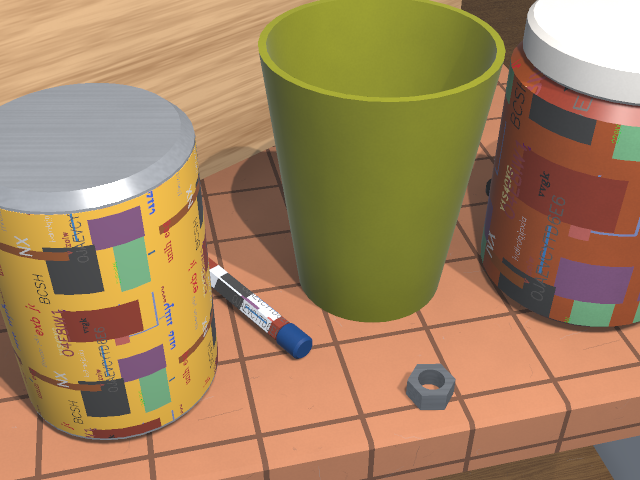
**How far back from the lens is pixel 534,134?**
~30.4 cm

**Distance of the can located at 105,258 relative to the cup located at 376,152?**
~9.8 cm

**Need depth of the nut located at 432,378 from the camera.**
~31.8 cm

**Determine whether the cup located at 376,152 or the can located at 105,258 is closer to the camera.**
the can

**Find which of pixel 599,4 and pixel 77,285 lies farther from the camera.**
pixel 599,4

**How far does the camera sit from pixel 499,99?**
~50.1 cm

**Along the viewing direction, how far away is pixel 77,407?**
~28.4 cm

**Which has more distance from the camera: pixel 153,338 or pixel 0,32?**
pixel 0,32

